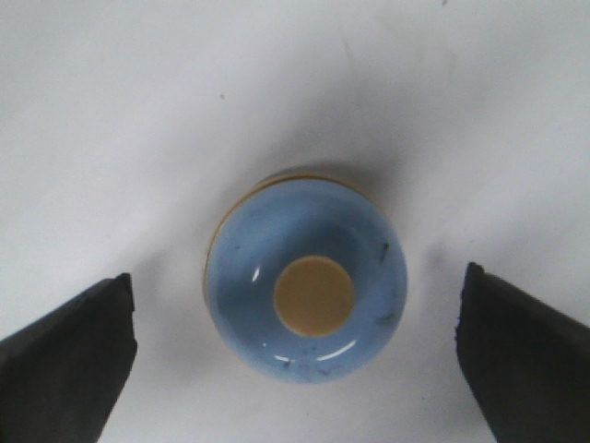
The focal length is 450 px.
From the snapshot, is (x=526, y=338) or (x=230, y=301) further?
(x=230, y=301)

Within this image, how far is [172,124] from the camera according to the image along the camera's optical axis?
5.94 inches

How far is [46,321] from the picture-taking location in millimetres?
77

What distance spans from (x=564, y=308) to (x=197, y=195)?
0.423 feet

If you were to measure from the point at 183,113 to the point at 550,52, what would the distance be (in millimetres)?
125

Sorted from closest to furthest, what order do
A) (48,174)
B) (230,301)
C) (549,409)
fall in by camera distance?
(549,409) → (230,301) → (48,174)

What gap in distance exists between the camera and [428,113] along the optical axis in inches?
6.02

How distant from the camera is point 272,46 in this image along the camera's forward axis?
0.497ft

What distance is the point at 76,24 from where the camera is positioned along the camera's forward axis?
150 millimetres

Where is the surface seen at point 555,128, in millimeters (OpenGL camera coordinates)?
(88, 24, -154)

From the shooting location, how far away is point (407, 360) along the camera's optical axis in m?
0.152

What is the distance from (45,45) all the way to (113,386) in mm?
115

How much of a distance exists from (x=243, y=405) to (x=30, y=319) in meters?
0.076

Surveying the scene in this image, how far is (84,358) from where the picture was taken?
0.273 ft

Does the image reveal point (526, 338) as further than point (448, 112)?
No

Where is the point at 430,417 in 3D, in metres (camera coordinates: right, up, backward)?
(0.045, -0.072, -0.152)

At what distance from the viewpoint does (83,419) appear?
0.082 metres

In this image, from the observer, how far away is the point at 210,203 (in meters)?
0.151

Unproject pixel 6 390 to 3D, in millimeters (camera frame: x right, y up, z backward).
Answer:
(-41, -27, -64)

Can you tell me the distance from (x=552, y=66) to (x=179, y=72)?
12.6 centimetres

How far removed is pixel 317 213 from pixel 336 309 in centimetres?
2.6

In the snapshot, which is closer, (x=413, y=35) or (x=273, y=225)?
(x=273, y=225)

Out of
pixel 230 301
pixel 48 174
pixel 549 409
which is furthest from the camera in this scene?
pixel 48 174
